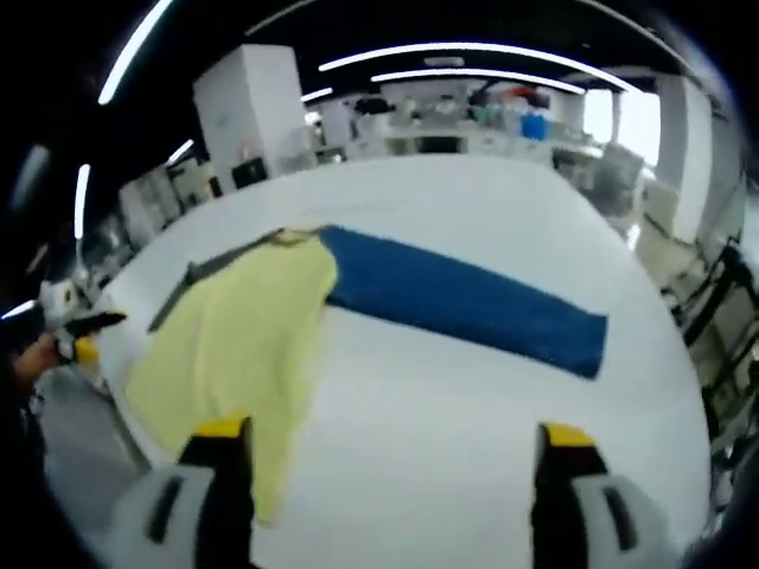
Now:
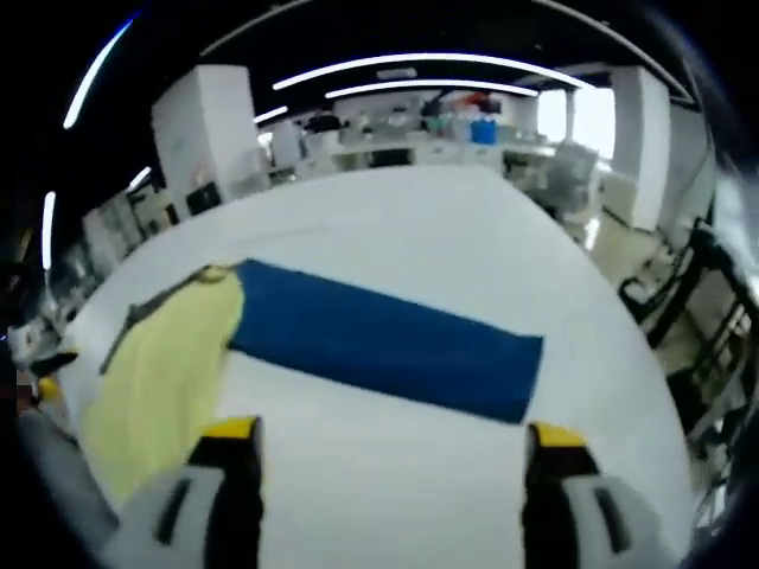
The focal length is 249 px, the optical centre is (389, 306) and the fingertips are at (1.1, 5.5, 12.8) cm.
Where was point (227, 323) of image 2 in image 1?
[324, 280]
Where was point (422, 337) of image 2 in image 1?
[510, 303]
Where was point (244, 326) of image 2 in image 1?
[343, 284]
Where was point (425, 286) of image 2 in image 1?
[499, 260]
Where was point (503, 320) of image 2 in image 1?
[573, 299]
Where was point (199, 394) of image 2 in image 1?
[298, 346]
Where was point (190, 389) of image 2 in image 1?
[285, 341]
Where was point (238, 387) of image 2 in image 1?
[339, 340]
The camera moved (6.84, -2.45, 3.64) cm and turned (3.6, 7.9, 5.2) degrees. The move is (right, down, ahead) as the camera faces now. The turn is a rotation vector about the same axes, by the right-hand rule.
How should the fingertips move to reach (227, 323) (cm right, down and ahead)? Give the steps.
Match in image 1: (324, 280)
Lens distortion: too large to triangulate
Depth by eye ≈ 26.0 cm
Right of the camera ≈ -20.0 cm
Down from the camera ≈ 2.0 cm
Offset = (right, down, depth) - fingertips = (-20.0, 2.0, 26.0) - (1.1, 5.5, 12.8) = (-21.1, -3.5, 13.2) cm
Between the fingers? no
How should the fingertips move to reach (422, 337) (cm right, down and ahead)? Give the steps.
Match in image 1: (510, 303)
Lens distortion: too large to triangulate
Depth by eye ≈ 22.1 cm
Right of the camera = (x - centre x) * depth / focal length = (422 - 389) * 22.1 / 249 = 2.9 cm
Down from the camera = (y - centre y) * depth / focal length = (337 - 306) * 22.1 / 249 = 2.8 cm
Offset = (right, down, depth) - fingertips = (2.9, 2.8, 22.1) - (1.1, 5.5, 12.8) = (1.8, -2.7, 9.3) cm
Between the fingers? no
